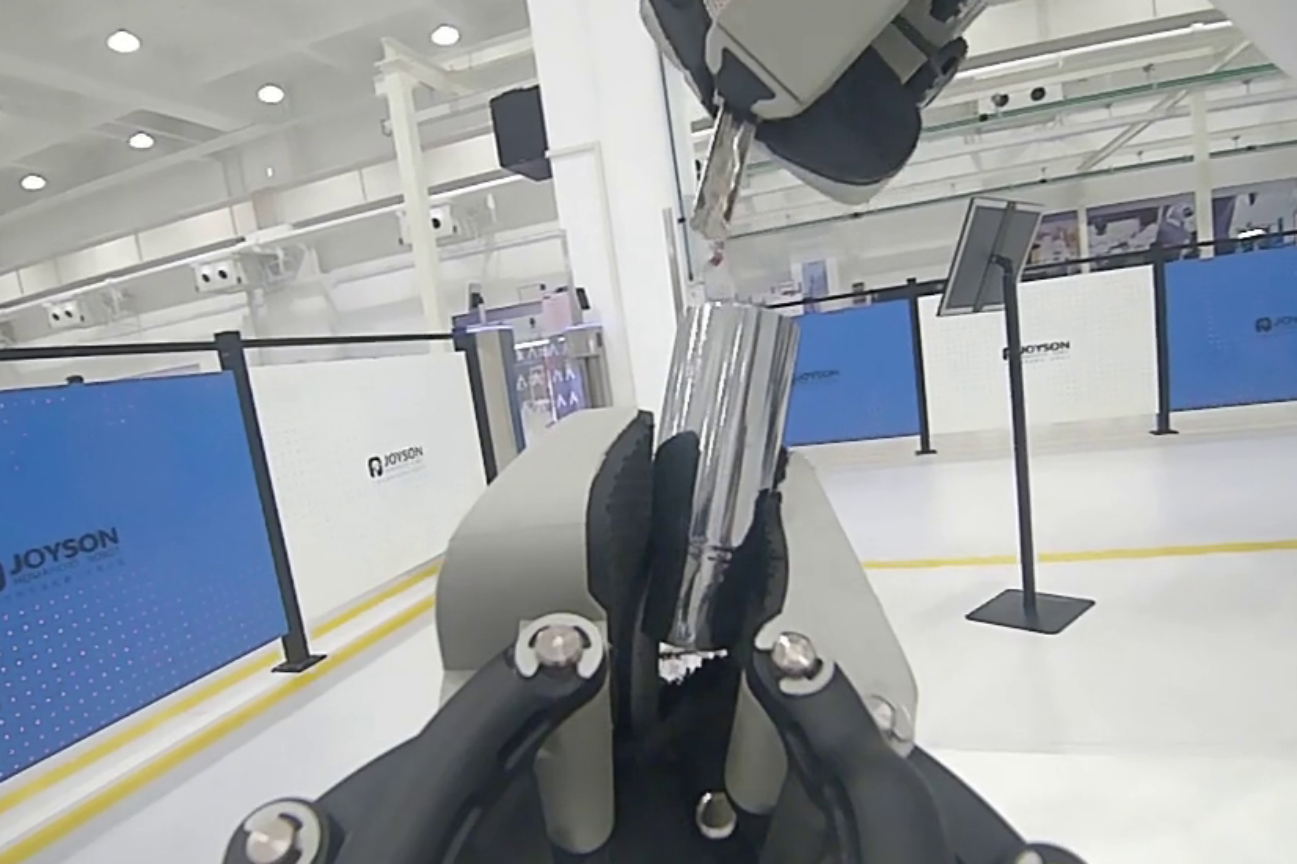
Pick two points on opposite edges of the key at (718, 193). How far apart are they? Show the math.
Actual size: about 2.1 cm
Endpoints: (706, 240), (737, 120)
Apparent size = sqrt((737 - 706)^2 + (240 - 120)^2) = 124 px
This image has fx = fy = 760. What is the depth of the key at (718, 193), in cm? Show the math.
Distance from the camera = focal length * actual size / apparent size = 760 * 2.1 / 124 = 12.9 cm
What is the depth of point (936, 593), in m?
2.61
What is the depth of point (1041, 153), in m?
5.83
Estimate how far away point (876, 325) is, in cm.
491.4
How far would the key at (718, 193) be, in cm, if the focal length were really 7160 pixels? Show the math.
Distance from the camera = focal length * actual size / apparent size = 7160 * 2.1 / 124 = 121.3 cm
